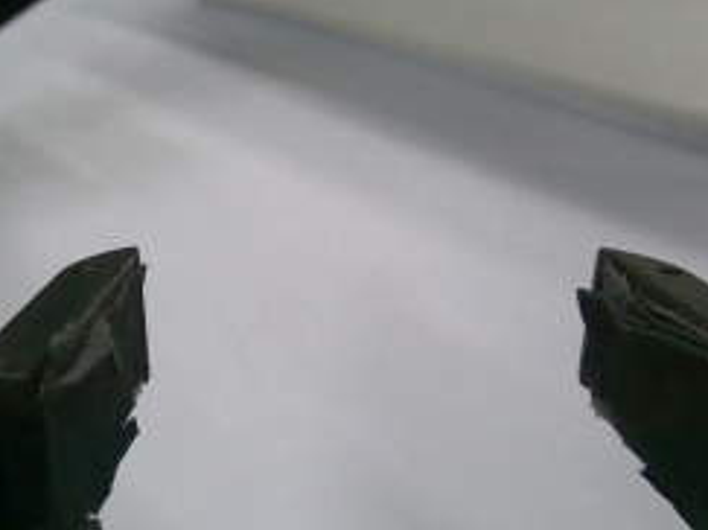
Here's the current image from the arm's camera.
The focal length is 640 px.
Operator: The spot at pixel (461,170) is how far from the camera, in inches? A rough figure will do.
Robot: 11 inches
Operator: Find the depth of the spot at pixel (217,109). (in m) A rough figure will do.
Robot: 0.35 meters
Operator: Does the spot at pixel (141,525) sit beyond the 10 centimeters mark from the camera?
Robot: Yes
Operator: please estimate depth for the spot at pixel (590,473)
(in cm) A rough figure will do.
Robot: 19 centimeters
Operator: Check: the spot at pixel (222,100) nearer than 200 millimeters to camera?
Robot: No
